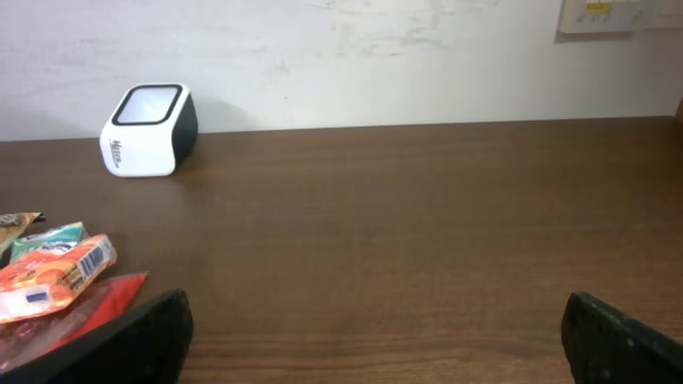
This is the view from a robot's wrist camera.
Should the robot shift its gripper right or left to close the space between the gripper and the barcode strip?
left
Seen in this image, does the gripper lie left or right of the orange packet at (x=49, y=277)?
right
